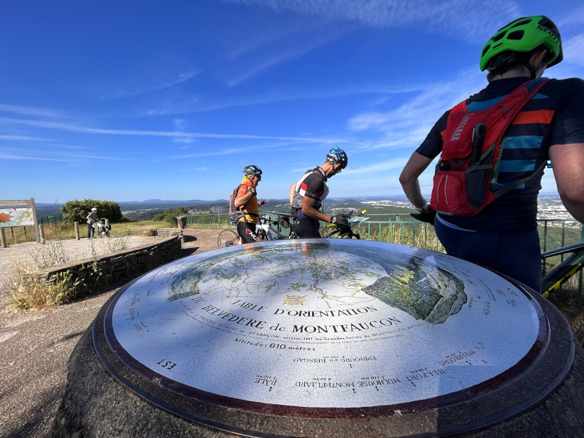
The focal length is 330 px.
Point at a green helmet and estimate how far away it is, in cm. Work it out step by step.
Position in the image: (523, 41)
Edge pixels: (481, 52), (559, 33)
Size in the image = sqrt((559 - 481)^2 + (52 - 33)^2) = 80 px
Real size ≈ 26.5 cm
Distance from the camera = focal length * real size / size in the image = 330 * 26.5 / 80 = 109.3 cm
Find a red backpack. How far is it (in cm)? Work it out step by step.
Position in the image: (477, 154)
Edge pixels: (444, 213), (529, 81)
Size in the image = sqrt((529 - 444)^2 + (213 - 81)^2) = 157 px
Real size ≈ 51.7 cm
Distance from the camera = focal length * real size / size in the image = 330 * 51.7 / 157 = 108.7 cm
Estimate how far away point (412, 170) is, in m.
1.330
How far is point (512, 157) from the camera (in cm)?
105.7
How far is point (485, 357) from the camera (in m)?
0.786
